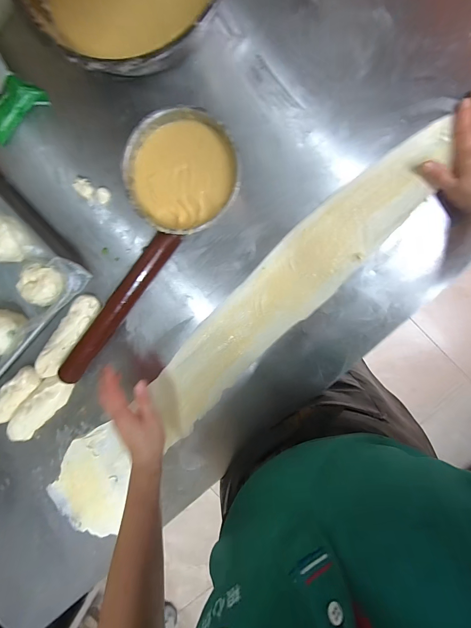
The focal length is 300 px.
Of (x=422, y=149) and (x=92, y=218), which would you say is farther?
(x=92, y=218)

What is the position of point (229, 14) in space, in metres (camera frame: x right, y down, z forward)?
(-0.009, -0.446, 0.446)

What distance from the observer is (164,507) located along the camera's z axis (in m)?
0.54

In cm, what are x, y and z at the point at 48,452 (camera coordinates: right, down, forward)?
(-35.6, 26.4, 57.2)

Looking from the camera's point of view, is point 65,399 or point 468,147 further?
point 65,399

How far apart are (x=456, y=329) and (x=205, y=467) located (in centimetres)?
132.4

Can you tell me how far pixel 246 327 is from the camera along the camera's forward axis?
499 millimetres

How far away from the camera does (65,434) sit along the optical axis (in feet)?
1.85

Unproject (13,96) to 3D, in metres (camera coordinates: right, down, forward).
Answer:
(-0.358, -0.350, 0.483)

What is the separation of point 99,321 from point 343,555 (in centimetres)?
45.7

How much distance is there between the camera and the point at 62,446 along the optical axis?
56.9cm

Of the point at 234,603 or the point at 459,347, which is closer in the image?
the point at 234,603

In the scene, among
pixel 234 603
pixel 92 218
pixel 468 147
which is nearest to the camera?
pixel 234 603

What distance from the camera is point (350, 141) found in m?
0.45

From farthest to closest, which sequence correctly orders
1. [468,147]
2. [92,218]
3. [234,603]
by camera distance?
[92,218], [468,147], [234,603]

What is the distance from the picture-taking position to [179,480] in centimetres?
53.5

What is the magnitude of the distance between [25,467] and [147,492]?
34.3 centimetres

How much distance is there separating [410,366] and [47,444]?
1.33m

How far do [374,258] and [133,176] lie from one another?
1.248 ft

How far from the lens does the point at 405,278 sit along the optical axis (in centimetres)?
46.0

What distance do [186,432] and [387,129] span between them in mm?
581

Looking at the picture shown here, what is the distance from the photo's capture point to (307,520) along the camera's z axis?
225mm

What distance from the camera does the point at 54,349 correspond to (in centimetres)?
52.2
